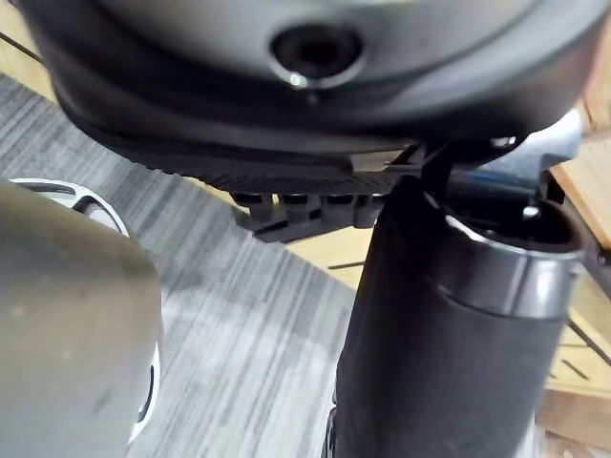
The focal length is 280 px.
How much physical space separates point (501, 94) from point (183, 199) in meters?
0.718

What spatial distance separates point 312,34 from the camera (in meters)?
0.040

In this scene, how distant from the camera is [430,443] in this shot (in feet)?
0.195

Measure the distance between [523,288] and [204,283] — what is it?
0.724 meters

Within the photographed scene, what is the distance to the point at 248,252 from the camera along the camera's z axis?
762 mm

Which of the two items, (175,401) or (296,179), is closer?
(296,179)

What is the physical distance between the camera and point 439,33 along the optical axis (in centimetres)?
4.0

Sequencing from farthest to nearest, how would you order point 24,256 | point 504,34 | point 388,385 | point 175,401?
1. point 175,401
2. point 24,256
3. point 388,385
4. point 504,34

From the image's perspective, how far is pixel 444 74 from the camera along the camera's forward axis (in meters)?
0.043

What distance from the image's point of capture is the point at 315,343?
2.850 ft

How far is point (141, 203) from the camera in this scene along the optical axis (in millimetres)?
615

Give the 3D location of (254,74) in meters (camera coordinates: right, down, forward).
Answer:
(-0.010, -0.026, 0.044)

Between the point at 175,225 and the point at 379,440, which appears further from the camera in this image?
the point at 175,225

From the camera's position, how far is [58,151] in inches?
21.40

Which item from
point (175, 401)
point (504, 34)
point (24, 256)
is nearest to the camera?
point (504, 34)

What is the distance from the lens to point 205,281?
69.6 cm

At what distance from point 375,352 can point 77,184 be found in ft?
2.316

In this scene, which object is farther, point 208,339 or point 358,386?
point 208,339

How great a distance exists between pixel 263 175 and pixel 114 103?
30 mm

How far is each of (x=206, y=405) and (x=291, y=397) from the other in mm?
240

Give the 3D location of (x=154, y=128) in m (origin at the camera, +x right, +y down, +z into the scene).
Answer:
(-0.031, -0.022, 0.053)

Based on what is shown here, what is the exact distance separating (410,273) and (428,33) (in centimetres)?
3.8

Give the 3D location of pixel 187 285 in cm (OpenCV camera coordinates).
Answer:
(-31.1, 9.7, 67.0)
